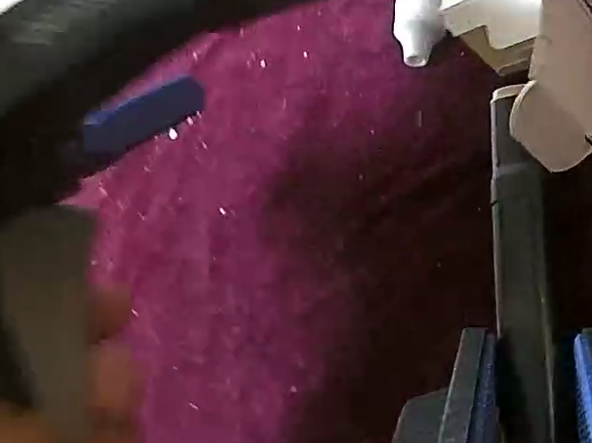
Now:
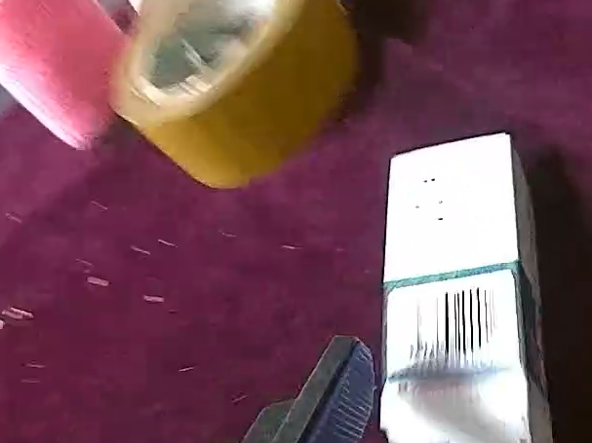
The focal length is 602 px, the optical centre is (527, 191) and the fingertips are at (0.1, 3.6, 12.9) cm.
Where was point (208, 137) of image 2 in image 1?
out of view
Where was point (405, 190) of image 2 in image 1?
out of view
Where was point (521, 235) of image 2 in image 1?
out of view
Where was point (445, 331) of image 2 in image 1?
out of view
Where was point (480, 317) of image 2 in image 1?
out of view
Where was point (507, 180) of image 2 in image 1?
out of view
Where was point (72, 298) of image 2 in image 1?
[240, 83]
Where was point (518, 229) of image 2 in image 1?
out of view
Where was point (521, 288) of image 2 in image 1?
out of view
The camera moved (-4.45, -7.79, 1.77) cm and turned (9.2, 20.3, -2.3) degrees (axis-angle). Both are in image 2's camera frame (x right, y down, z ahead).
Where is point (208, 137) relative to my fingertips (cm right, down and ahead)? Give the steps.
Match in image 1: out of view, so can't triangulate
Estimated depth ≈ 21.3 cm
Right of the camera ≈ -12.6 cm
Down from the camera ≈ -2.1 cm
From the fingertips = (right, down, depth) - fingertips = (-12.6, -2.1, 21.3) - (0.1, 3.6, 12.9) = (-12.7, -5.7, 8.4) cm
Would the fingertips close on that exact spot? no
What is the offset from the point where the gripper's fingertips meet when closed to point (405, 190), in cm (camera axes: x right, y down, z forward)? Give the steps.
Match in image 1: out of view, so can't triangulate
Estimated depth ≈ 16.3 cm
Right of the camera = (x - centre x) × depth / focal length = (405 - 527) × 16.3 / 602 = -3.3 cm
Down from the camera = (y - centre y) × depth / focal length = (190 - 191) × 16.3 / 602 = 0.0 cm
From the fingertips = (right, down, depth) - fingertips = (-3.3, 0.0, 16.3) - (0.1, 3.6, 12.9) = (-3.4, -3.6, 3.4) cm
Would the fingertips close on that exact spot? no
